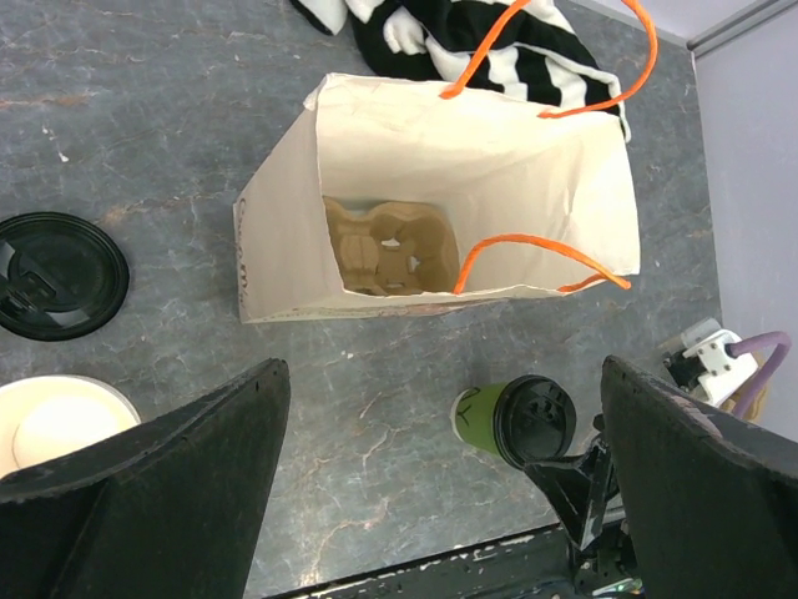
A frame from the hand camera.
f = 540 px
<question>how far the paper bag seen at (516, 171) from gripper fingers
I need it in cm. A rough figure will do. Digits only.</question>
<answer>33</answer>
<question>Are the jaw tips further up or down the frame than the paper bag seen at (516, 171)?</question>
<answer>down</answer>
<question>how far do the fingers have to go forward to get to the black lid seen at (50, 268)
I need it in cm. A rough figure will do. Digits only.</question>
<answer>19</answer>
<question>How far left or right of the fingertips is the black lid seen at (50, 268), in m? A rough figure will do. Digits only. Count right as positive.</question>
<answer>-0.29</answer>
